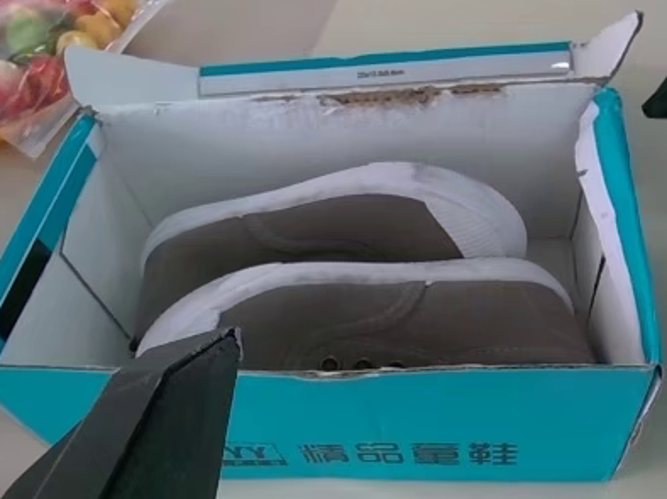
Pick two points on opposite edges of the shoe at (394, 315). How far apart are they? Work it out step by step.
Physical size ≈ 14.5 cm
Endpoints: (157, 320), (572, 312)
Size in pixels = √((572 - 157)² + (320 - 312)²) = 415 px
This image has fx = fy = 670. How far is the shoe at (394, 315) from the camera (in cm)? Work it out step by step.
Depth = focal length × physical size / size in pixels = 670 × 14.5 / 415 = 23.4 cm
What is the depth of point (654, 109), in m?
0.289
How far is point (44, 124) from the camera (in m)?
0.390
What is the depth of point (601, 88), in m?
0.247
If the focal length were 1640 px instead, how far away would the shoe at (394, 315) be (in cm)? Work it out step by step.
Depth = focal length × physical size / size in pixels = 1640 × 14.5 / 415 = 57.3 cm
